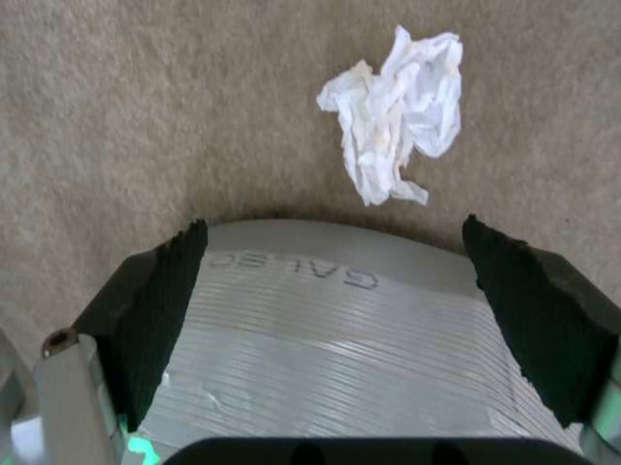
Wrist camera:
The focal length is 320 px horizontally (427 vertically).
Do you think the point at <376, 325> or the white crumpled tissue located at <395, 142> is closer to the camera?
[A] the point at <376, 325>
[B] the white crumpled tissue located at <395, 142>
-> A
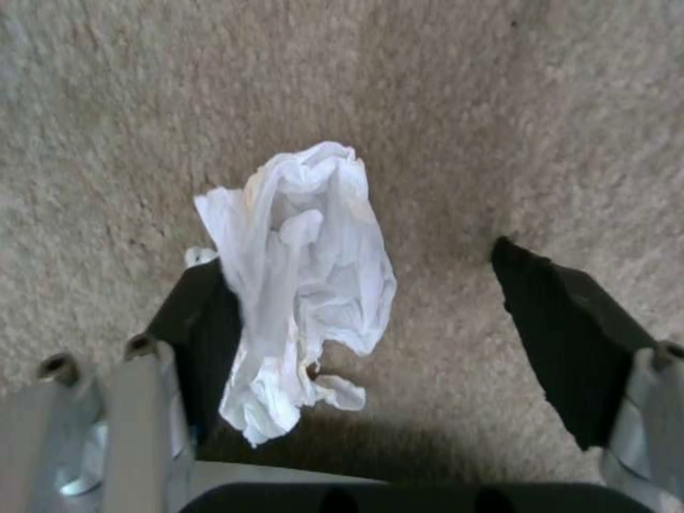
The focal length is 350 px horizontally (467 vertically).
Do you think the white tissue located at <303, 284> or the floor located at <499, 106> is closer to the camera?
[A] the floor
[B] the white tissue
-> A
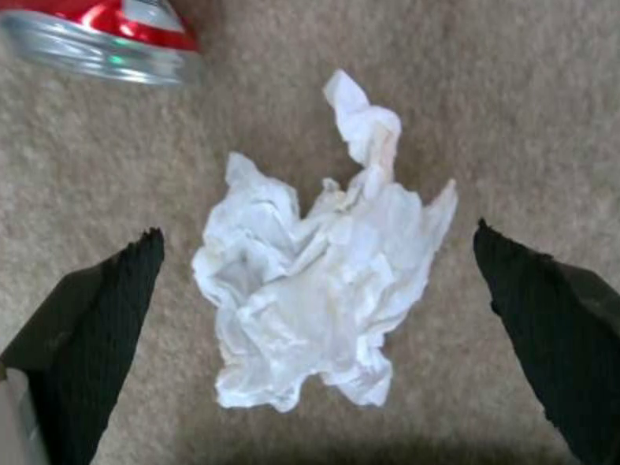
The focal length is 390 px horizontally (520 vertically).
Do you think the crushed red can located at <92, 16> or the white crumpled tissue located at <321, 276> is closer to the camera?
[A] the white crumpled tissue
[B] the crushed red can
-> B
